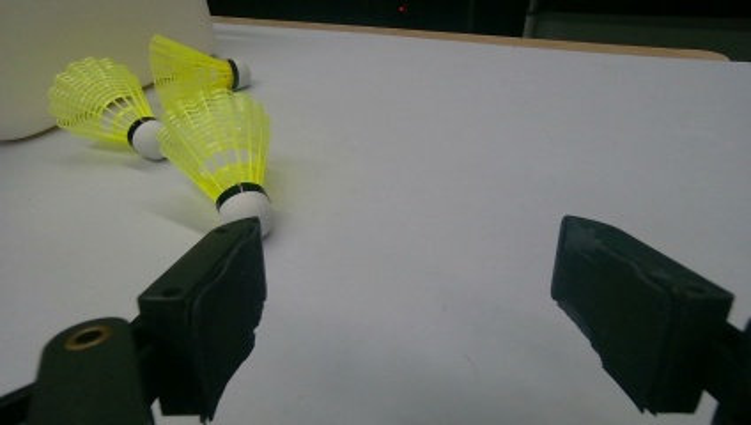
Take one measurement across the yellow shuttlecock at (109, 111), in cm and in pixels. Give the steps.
True span ≈ 5.7 cm
Edge pixels: (100, 140), (124, 68)
Span in pixels = √((124 - 100)² + (140 - 68)²) = 76 px
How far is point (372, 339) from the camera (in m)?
0.156
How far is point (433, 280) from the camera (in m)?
0.177
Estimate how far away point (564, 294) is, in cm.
9.2
